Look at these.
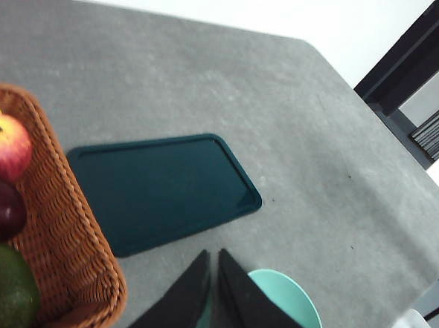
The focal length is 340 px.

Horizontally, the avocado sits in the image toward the left.
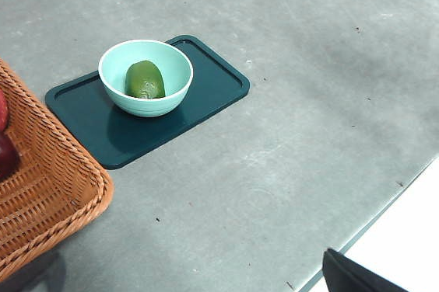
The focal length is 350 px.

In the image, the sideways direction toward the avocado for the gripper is left.
